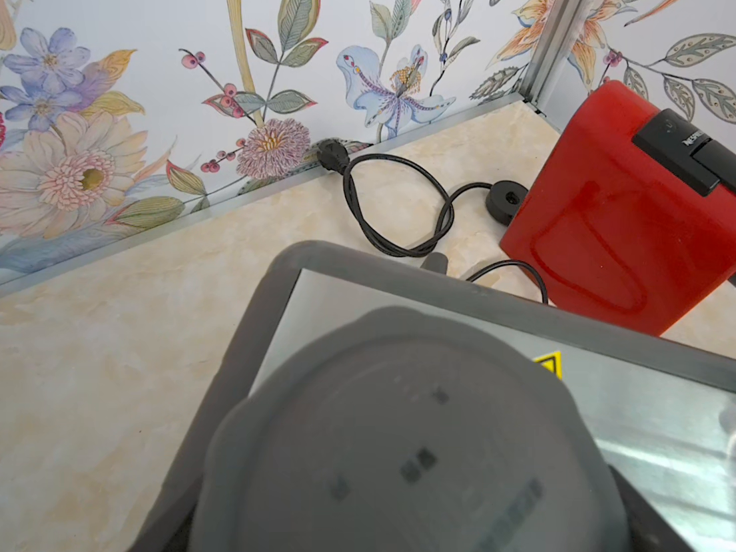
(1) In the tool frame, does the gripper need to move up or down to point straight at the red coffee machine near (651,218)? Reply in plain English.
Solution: For pointing at the red coffee machine near (651,218), the required vertical shift in the gripper frame is down.
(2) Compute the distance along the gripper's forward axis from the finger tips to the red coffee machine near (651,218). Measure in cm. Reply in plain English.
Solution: The axial distance from the jaws to the red coffee machine near (651,218) is 28.9 centimeters.
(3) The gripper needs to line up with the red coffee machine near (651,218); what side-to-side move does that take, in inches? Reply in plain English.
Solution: The side offset from the fingertips to the red coffee machine near (651,218) works out to 8.1 inches to the right.
